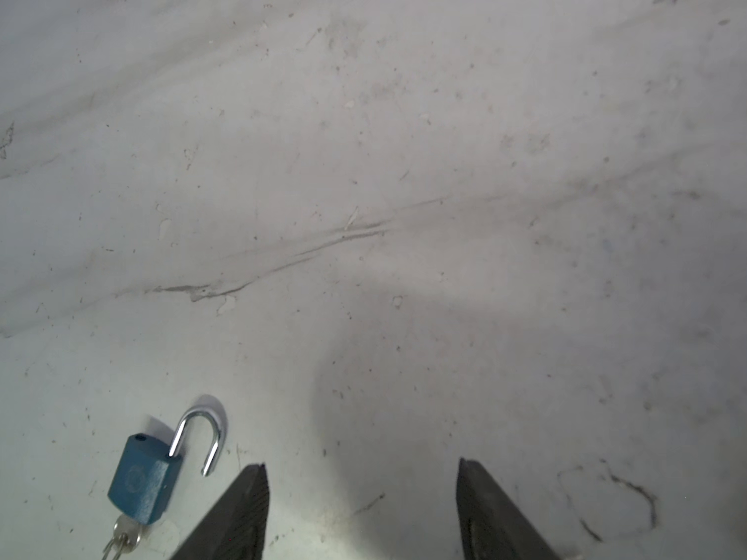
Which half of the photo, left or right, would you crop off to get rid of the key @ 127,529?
left
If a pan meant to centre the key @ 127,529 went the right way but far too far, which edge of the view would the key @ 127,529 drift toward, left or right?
right
